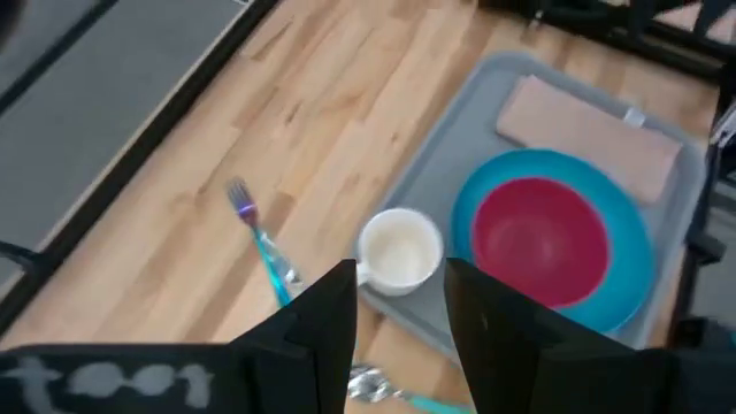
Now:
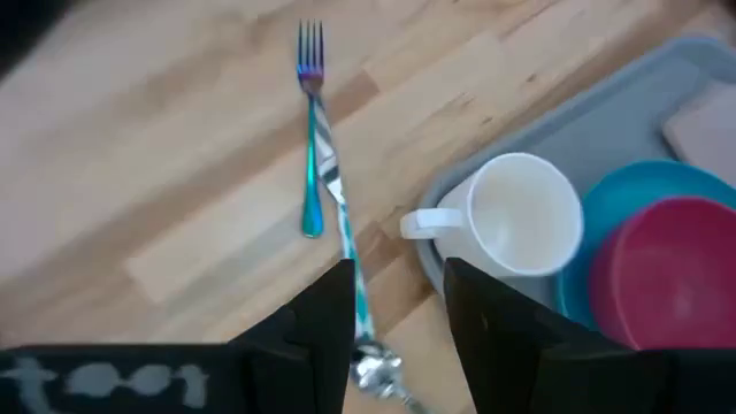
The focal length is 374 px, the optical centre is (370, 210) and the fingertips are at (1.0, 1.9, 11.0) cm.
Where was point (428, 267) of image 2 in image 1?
[372, 302]
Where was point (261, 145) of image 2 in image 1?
[234, 272]
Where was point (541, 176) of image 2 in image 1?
[402, 218]
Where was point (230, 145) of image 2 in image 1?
[214, 283]
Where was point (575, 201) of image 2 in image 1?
[429, 225]
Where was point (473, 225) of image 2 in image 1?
[373, 271]
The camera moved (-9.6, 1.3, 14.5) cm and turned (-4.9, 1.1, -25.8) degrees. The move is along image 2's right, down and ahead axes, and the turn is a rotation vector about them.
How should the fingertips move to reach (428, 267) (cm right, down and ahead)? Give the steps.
Same point in image 1: (372, 302)
Lens distortion: small
With the camera's turn undone = (372, 302) rotated by (4.9, -1.1, 25.8) degrees = (332, 260)
Shift in x = 332 - 428 = -96 px
Pixels from centre = 332 - 370 = -38 px
Depth = (focal length * move right - pixels from centre * move ahead) / shift = (374 * (-9.6) - (-38) * 14.5) / (-96) = (-3590.4 - (-551)) / (-96) = -3039.4 / (-96) = 31.7 cm
Right of the camera = (x - centre x) * depth / focal length = (428 - 370) * 31.7 / 374 = 4.9 cm
Down from the camera = (y - centre y) * depth / focal length = (267 - 210) * 31.7 / 374 = 4.8 cm
From the fingertips = (right, down, depth) - fingertips = (4.9, 4.8, 31.7) - (1.0, 1.9, 11.0) = (3.9, 2.9, 20.7) cm
If I closed now, would that point be between the fingertips? no
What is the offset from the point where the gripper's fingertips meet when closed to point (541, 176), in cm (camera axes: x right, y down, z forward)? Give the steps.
Same point in image 1: (402, 218)
Lens distortion: small
With the camera's turn undone = (402, 218) rotated by (4.9, -1.1, 25.8) degrees = (395, 199)
Shift in x = 395 - 541 = -146 px
Pixels from centre = 395 - 370 = 25 px
Depth = (focal length * move right - pixels from centre * move ahead) / shift = (374 * (-9.6) - 25 * 14.5) / (-146) = (-3590.4 - 362.5) / (-146) = -3952.9 / (-146) = 27.1 cm
Right of the camera = (x - centre x) * depth / focal length = (541 - 370) * 27.1 / 374 = 12.4 cm
Down from the camera = (y - centre y) * depth / focal length = (176 - 210) * 27.1 / 374 = -2.5 cm
From the fingertips = (right, down, depth) - fingertips = (12.4, -2.5, 27.1) - (1.0, 1.9, 11.0) = (11.4, -4.4, 16.1) cm
If I closed now, would that point be between the fingertips? no
